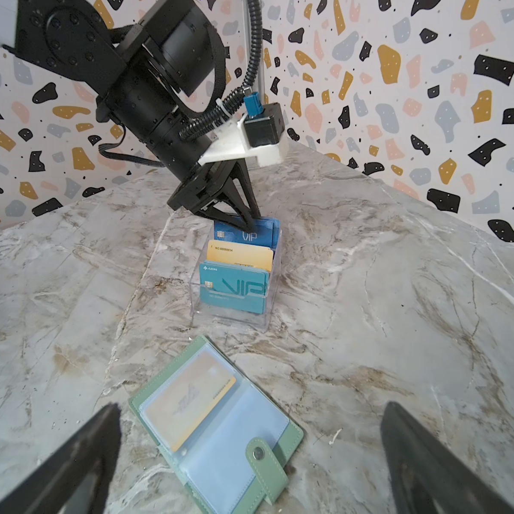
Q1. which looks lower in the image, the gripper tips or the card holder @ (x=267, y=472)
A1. The card holder @ (x=267, y=472).

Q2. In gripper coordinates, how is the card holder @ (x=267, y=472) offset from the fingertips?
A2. 0.015 meters to the right, 0.178 meters down, 0.079 meters forward.

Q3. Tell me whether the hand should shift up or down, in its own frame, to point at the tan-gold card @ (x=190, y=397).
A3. Down.

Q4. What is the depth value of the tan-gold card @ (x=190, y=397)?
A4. 0.303 meters.

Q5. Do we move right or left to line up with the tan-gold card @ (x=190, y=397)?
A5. Left.

